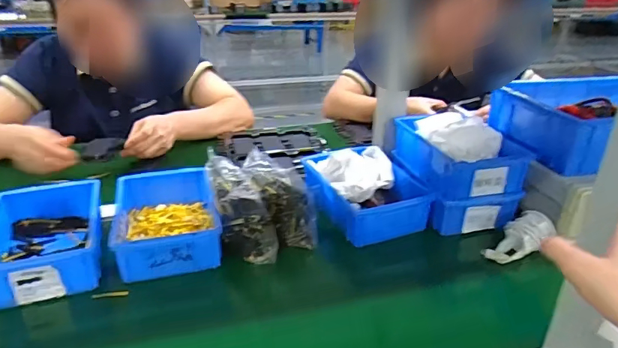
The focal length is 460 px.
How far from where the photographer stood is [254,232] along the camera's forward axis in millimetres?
616

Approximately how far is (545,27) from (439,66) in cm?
27.4

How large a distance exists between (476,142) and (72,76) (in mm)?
884

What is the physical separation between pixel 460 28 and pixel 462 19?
25mm

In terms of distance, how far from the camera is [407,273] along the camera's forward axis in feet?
2.636

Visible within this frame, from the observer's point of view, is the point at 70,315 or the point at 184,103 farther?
the point at 184,103

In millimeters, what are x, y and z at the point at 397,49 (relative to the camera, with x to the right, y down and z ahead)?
(265, -370, 1374)

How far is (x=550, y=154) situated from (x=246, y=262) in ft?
1.567

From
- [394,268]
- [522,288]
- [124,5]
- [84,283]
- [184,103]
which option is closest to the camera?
[84,283]

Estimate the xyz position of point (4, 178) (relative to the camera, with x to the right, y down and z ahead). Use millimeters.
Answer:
(-605, 8, 916)

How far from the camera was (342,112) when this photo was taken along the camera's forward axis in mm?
1177

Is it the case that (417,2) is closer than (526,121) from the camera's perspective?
No

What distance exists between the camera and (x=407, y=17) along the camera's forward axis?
1.314 m

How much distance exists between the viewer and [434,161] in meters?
0.689

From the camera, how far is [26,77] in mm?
1051

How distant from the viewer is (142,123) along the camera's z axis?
0.912 metres

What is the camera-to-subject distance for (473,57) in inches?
46.04

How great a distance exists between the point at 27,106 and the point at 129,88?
0.221m

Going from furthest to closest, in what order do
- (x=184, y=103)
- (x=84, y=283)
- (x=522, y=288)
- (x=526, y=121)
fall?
(x=184, y=103), (x=526, y=121), (x=522, y=288), (x=84, y=283)

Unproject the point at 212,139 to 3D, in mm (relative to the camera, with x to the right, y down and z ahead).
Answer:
(-214, -76, 1021)

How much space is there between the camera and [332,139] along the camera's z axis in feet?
3.470

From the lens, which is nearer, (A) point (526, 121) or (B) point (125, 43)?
(A) point (526, 121)

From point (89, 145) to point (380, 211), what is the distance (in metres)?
0.690
